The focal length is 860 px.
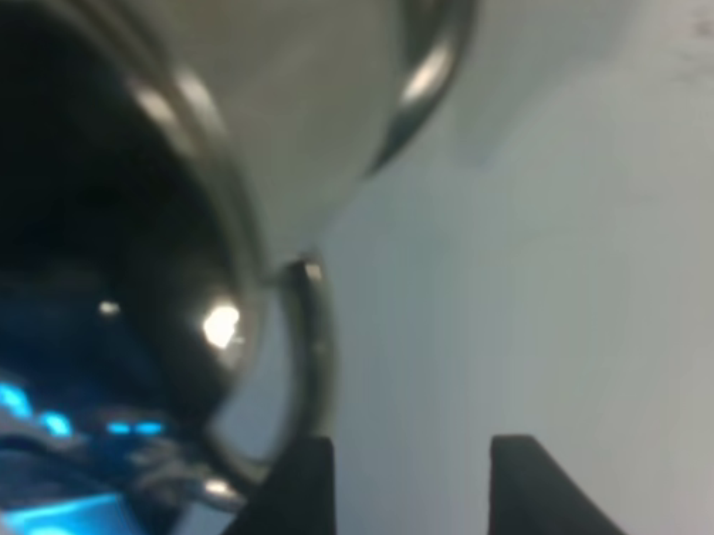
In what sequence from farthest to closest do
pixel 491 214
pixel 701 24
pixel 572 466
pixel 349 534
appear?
pixel 349 534, pixel 572 466, pixel 491 214, pixel 701 24

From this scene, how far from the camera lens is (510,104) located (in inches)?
6.38

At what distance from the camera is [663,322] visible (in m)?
0.184

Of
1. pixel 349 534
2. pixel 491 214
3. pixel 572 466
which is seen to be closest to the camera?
pixel 491 214

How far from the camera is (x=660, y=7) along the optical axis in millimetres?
144

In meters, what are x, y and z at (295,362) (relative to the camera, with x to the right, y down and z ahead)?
(-0.016, 0.024, 0.221)

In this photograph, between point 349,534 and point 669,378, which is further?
point 349,534

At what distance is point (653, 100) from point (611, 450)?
0.096 metres

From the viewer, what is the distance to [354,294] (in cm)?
20.2

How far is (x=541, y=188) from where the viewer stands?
17.1 centimetres

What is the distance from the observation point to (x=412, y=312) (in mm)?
201

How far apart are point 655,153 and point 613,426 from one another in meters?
0.076

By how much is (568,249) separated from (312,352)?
7.2 cm

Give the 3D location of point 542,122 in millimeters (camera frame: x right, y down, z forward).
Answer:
(35, -28, 163)

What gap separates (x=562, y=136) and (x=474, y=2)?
3.1cm

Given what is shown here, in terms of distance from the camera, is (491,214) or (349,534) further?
(349,534)

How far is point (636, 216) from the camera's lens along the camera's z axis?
0.170m

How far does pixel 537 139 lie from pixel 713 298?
5.2cm

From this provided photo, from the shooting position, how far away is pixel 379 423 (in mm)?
228

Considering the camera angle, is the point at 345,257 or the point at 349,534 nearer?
the point at 345,257

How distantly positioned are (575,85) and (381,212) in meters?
0.050

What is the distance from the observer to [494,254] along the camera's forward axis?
18.5 centimetres

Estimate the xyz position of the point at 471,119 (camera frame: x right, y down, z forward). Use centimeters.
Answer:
(2.2, -2.9, 16.6)
